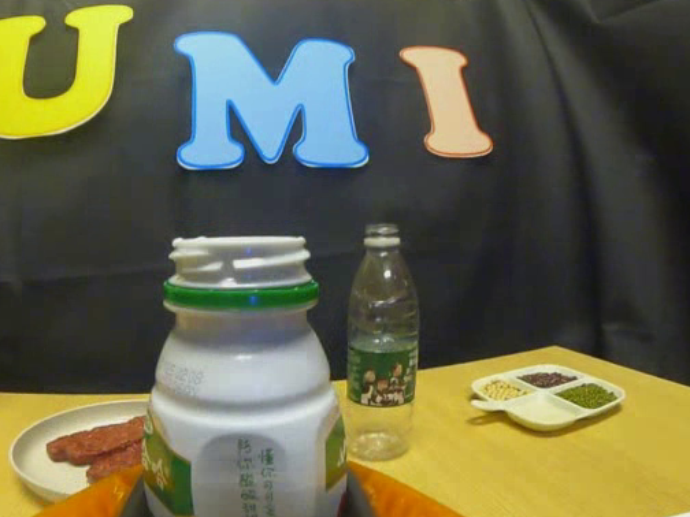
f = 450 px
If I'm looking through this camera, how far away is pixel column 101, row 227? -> Roughly 53.6 centimetres.
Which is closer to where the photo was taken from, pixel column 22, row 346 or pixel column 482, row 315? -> Closer: pixel column 22, row 346
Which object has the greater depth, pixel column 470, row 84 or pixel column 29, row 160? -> It would be pixel column 470, row 84.
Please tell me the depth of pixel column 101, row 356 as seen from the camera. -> That's 53.6 centimetres.
